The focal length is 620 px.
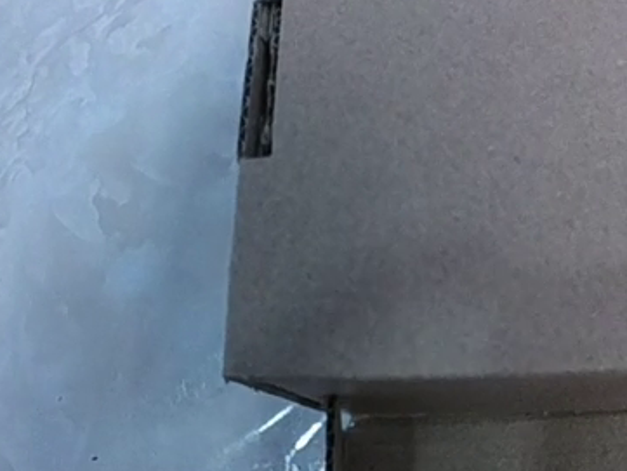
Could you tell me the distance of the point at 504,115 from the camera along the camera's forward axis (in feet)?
0.262

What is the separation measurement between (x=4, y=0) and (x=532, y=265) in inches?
8.77

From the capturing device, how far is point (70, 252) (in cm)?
15.4

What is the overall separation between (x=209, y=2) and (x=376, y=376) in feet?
0.451

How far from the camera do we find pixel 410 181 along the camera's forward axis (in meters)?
0.080

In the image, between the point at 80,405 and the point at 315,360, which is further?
the point at 80,405

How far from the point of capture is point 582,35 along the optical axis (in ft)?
0.274

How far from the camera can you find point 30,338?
14.8 cm

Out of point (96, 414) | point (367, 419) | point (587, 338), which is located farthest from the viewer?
point (96, 414)

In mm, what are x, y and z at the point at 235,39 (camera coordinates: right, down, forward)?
(-22, -55, 165)

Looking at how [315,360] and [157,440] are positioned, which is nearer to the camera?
[315,360]

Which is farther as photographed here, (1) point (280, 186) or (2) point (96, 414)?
(2) point (96, 414)

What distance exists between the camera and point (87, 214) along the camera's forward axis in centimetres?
15.7

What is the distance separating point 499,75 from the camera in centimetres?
8.2

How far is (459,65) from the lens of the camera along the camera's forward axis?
0.276 ft

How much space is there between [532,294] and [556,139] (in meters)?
0.021

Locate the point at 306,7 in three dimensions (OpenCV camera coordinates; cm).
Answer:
(-0.1, -3.6, 9.4)

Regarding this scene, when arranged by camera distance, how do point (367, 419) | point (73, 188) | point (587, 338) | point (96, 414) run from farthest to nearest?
point (73, 188), point (96, 414), point (367, 419), point (587, 338)

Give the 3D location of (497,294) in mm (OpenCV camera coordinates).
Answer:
(23, 7, 73)

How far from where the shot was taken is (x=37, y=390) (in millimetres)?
142

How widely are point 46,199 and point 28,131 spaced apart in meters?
0.028

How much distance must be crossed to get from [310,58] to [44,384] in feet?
0.350
